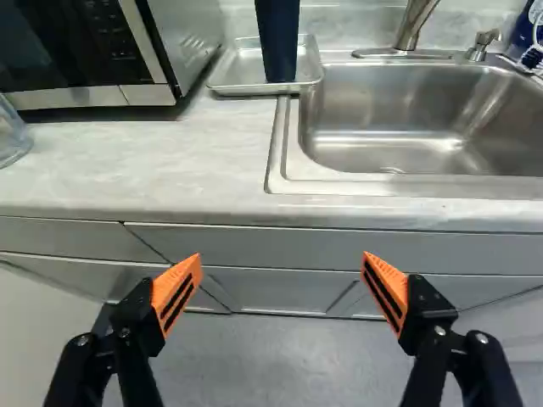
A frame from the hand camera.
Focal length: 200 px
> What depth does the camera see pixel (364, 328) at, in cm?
91.8 centimetres
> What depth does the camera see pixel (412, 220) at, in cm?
24.8 centimetres
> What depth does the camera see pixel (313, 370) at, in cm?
83.3 centimetres
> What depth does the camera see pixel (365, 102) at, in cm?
57.7 centimetres
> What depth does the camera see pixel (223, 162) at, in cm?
30.7 centimetres
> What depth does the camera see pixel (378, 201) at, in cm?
25.3 centimetres
